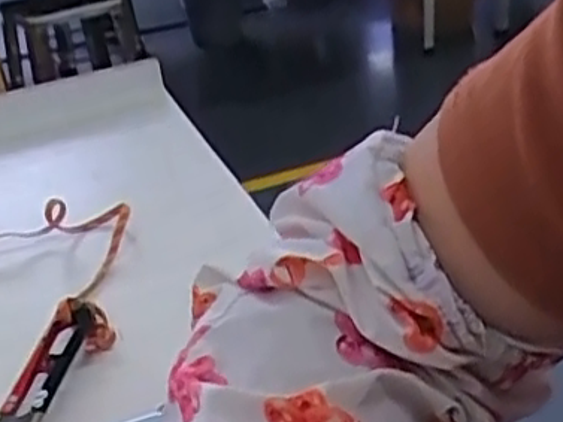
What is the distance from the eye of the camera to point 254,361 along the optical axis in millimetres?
268

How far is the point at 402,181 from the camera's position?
289mm

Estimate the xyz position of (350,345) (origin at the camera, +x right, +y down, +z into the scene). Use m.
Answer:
(0.022, 0.042, 0.277)

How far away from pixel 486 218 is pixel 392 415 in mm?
68

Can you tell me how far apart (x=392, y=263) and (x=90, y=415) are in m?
0.163

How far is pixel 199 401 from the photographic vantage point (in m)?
0.255

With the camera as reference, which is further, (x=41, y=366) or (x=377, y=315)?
(x=41, y=366)

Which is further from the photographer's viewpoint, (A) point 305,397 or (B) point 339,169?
(B) point 339,169

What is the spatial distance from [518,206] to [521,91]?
0.032 meters

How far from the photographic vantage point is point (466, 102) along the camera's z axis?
0.278 metres

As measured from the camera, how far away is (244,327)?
0.278 m

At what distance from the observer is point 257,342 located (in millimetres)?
272

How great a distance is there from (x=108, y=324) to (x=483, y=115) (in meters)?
0.221

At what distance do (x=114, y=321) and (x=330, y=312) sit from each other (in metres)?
0.168

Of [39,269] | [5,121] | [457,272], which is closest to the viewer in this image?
[457,272]

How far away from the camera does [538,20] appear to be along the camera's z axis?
0.270 meters

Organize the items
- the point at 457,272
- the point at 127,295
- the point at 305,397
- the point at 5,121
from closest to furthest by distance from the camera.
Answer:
the point at 305,397 → the point at 457,272 → the point at 127,295 → the point at 5,121

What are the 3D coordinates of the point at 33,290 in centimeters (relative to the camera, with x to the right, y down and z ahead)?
(-14.0, 4.5, 49.6)

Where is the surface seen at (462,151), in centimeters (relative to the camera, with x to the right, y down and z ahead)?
(5.4, -1.8, 26.9)

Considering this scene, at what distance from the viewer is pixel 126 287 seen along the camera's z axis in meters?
0.443

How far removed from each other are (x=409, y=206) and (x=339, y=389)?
2.44 inches

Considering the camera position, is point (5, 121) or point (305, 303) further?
point (5, 121)

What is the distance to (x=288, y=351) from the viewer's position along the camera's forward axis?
0.270 m
